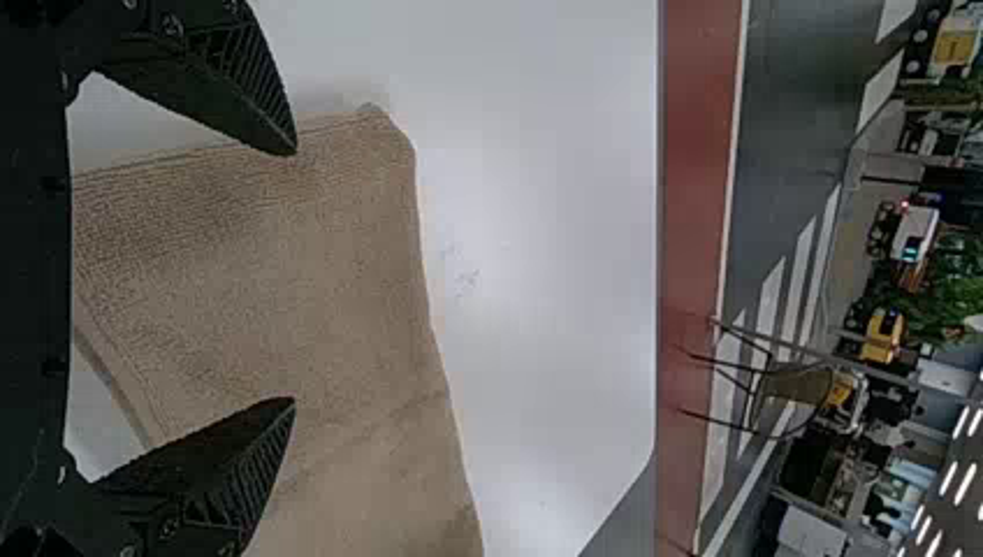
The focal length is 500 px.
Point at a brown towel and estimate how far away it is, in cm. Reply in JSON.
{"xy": [251, 288], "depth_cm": 24.3}
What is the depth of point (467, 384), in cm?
41.4
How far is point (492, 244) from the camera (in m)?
0.392
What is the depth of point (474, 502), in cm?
46.5
